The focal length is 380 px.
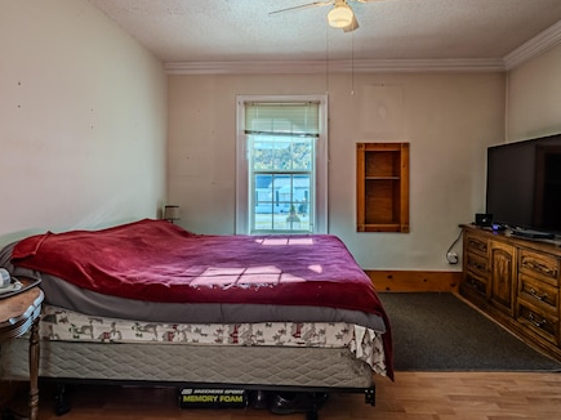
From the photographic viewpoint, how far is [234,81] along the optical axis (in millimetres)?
4267

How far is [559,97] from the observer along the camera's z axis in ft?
10.6

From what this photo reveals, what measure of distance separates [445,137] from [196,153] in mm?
2841

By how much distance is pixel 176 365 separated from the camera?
1922 mm

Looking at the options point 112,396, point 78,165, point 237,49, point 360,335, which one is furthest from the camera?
point 237,49

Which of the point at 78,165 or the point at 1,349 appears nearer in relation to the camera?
the point at 1,349

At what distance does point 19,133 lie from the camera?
205 cm

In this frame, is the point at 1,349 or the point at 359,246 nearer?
the point at 1,349

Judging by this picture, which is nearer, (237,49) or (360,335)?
(360,335)

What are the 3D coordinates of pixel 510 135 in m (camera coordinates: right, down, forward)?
(2.50, -0.81, 4.04)

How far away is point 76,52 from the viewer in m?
2.55

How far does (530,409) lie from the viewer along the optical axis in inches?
80.6

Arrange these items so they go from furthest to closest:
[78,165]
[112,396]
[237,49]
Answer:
1. [237,49]
2. [78,165]
3. [112,396]

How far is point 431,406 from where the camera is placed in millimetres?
2076

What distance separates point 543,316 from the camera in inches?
108

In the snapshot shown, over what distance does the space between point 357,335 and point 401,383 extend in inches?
29.1

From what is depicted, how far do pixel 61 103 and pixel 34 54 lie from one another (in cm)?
34

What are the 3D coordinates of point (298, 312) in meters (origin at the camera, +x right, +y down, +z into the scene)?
(0.09, 0.49, 1.85)

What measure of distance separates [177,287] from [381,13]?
2550 millimetres

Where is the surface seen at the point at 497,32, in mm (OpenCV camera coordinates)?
(1964, -1610, 3306)

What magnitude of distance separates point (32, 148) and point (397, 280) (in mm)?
3627

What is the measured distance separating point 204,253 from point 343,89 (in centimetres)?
252

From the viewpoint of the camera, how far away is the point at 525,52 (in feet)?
11.8
